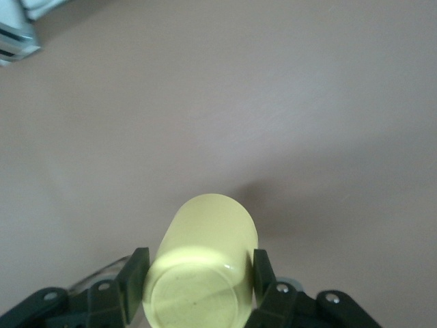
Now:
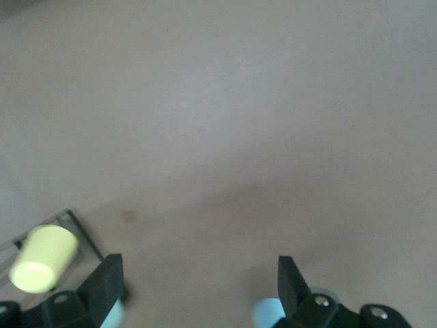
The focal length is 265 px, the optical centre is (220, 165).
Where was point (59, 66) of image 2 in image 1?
[122, 78]
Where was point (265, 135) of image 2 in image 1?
[405, 171]
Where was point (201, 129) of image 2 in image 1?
[306, 160]
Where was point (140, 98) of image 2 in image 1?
[221, 116]
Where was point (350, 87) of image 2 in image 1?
out of view
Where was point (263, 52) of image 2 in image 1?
[409, 47]
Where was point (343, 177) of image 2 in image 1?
out of view
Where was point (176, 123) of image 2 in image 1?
[270, 151]
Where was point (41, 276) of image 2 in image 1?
out of view
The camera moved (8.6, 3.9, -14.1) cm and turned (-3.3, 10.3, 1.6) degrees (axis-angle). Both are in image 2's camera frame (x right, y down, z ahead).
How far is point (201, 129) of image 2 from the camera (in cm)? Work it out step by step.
Match in image 1: (306, 160)
Lens distortion: small
With the camera's turn undone = (306, 160) rotated by (3.3, -10.3, -1.6) degrees = (256, 144)
Shift in x = 256 - 201 = 55 px
Pixels from centre = 256 - 220 = 36 px
Depth = (focal length * move right - pixels from centre * move ahead) / shift = (265 * 8.6 - 36 * (-14.1)) / 55 = (2279 - (-507.6)) / 55 = 2786.6 / 55 = 50.7 cm
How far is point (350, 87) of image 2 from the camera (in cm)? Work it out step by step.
Match in image 1: out of view, so can't triangulate
Depth by eye: about 49.6 cm
